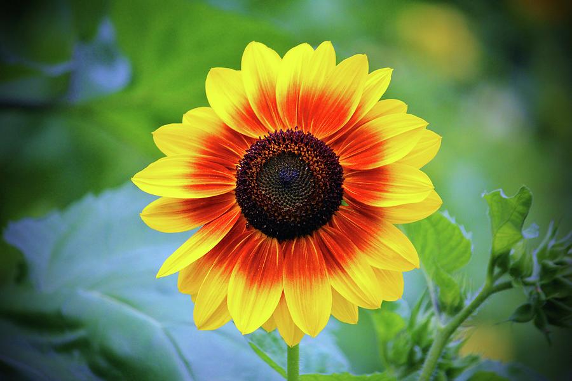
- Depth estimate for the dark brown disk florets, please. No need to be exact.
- 35 cm
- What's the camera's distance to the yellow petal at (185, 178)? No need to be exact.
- 35 cm
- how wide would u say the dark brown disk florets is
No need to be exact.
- 4 cm
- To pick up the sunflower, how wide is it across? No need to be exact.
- 12 cm
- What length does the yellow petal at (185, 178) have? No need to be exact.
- 4 cm
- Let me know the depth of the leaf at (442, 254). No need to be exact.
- 38 cm
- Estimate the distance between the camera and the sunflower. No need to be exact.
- 35 cm
